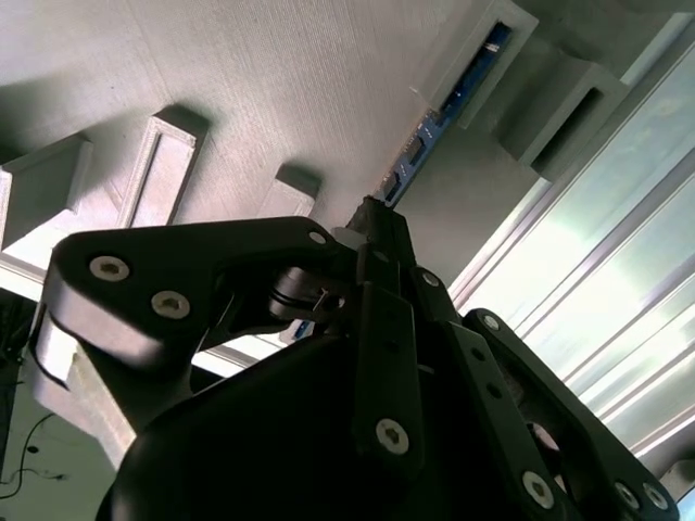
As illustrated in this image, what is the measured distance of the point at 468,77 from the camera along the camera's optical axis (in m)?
0.127

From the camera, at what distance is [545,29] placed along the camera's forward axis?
0.461 ft

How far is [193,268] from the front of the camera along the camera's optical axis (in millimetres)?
85

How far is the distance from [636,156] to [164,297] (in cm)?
17.9

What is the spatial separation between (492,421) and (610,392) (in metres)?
0.200

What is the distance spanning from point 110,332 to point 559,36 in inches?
6.16

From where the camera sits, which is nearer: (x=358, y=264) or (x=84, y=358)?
(x=84, y=358)

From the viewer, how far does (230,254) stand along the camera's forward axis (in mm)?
94

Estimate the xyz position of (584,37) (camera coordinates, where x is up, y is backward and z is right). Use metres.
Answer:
(0.073, -0.142, 0.079)

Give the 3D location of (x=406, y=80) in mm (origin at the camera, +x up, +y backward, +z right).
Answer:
(62, -150, 21)

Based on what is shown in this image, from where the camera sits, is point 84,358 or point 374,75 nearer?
point 84,358

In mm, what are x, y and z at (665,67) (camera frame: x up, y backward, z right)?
(67, -151, 113)

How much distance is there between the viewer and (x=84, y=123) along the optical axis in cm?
16.0

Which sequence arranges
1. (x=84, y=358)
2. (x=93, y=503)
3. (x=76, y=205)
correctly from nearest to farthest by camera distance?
(x=84, y=358) → (x=76, y=205) → (x=93, y=503)

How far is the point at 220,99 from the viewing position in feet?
0.505

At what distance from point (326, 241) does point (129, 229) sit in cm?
5.2

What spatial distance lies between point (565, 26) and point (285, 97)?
0.097 m

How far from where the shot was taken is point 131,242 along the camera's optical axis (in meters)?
0.083

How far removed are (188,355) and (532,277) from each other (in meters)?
0.166

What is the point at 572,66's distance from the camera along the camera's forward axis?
0.133 meters

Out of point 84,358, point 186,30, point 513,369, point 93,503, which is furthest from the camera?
point 93,503

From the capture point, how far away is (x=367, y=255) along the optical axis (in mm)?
120

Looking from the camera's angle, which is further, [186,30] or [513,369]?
[186,30]
